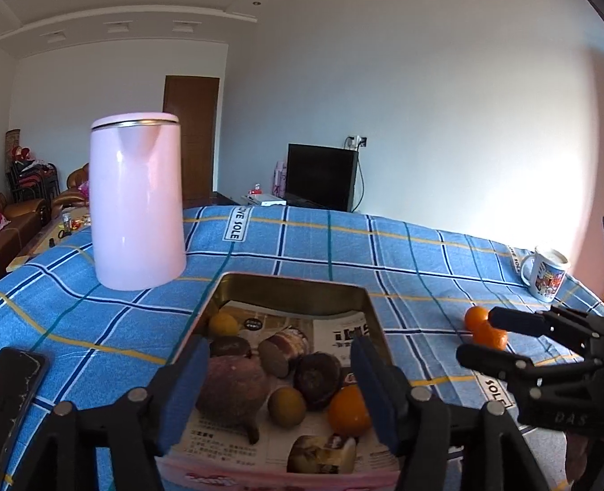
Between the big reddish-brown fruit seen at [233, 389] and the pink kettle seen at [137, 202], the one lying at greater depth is the pink kettle.
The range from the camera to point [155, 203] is 287 millimeters.
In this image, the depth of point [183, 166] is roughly 3945 millimeters.
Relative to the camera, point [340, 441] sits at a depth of 120 millimeters.
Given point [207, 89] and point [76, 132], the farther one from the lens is point [207, 89].
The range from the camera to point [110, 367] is 167 millimeters.
